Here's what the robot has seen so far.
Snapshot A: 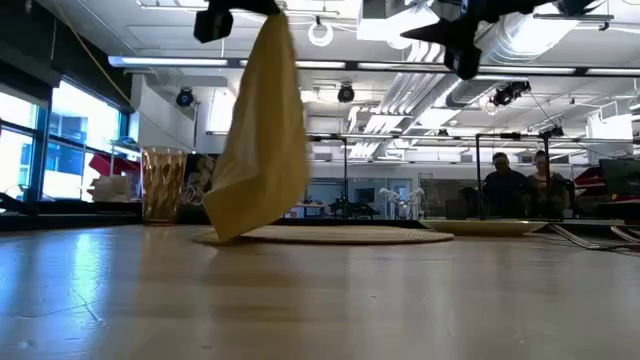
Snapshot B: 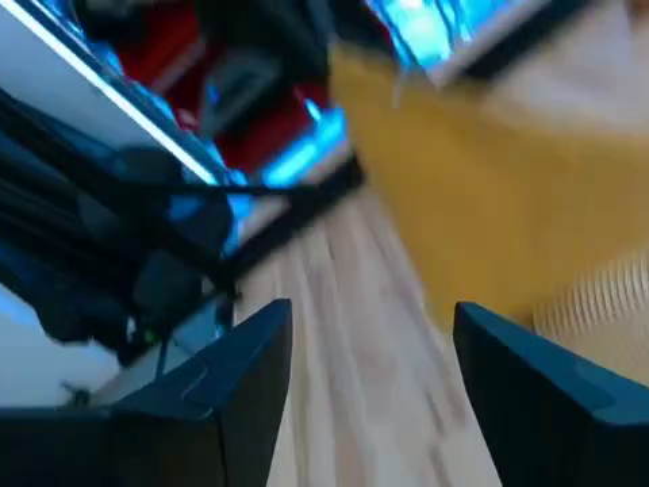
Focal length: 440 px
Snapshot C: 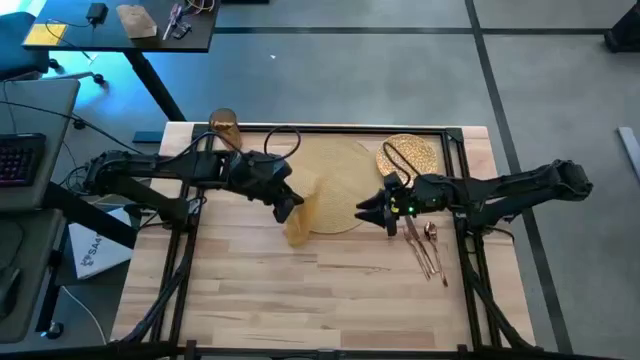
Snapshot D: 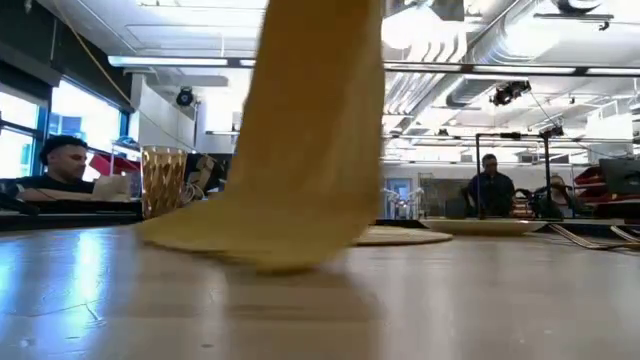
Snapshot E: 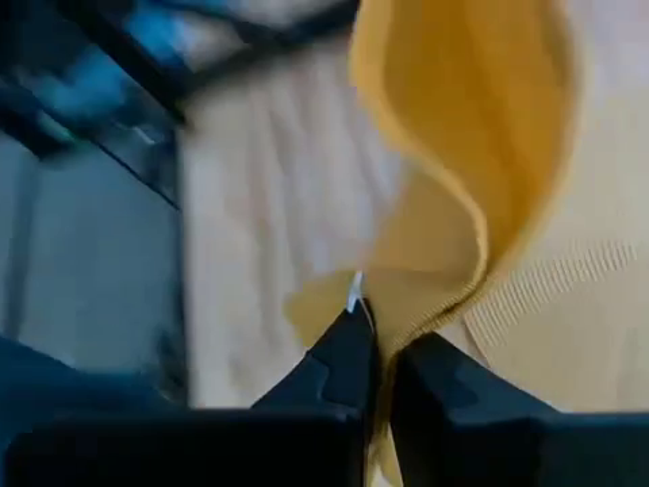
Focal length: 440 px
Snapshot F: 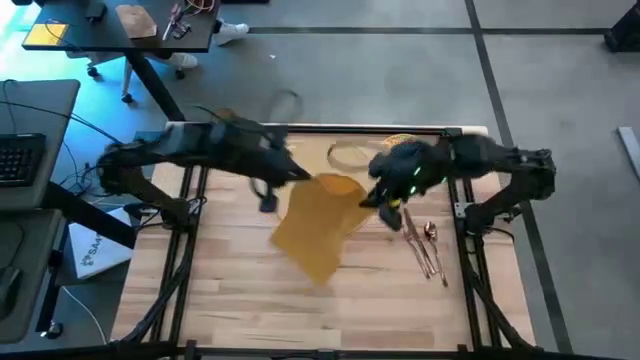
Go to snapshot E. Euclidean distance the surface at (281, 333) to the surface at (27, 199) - 80.4 inches.
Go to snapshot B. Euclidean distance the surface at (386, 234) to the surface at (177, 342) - 17.4 inches.
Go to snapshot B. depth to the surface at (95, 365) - 107.2 inches.
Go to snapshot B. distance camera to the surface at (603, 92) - 17.6 inches.
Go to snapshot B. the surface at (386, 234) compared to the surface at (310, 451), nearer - The surface at (310, 451).
